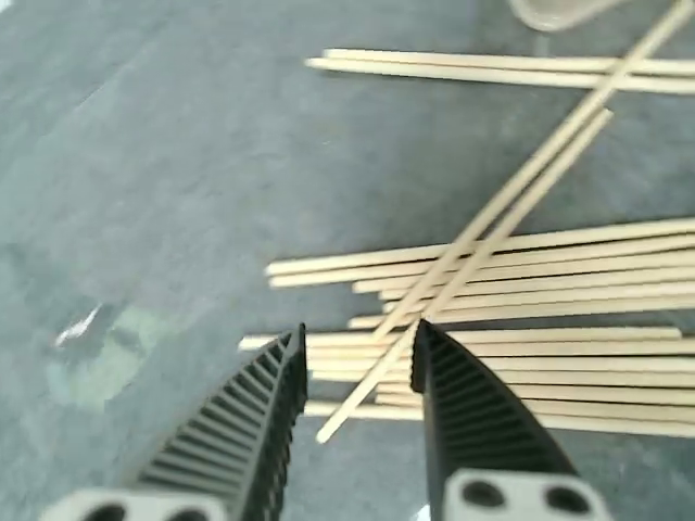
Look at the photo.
Assess if the spot at pixel (597, 157) is at a larger distance from the camera than the spot at pixel (443, 353).
A. Yes
B. No
=> A
What's the range from the camera to the spot at pixel (464, 164)?
A. 12 cm
B. 23 cm
=> B
i need the depth for the spot at pixel (546, 156)
A. 22 cm
B. 71 cm
C. 39 cm
=> A
what depth is the spot at pixel (67, 328) at
A. 15 cm
B. 53 cm
C. 28 cm
D. 101 cm
=> C
Looking at this photo, what's the depth of the spot at pixel (592, 23)?
A. 44 cm
B. 22 cm
C. 88 cm
=> B
Could you estimate how far the spot at pixel (446, 264) is from the camera?
A. 14 cm
B. 22 cm
=> B
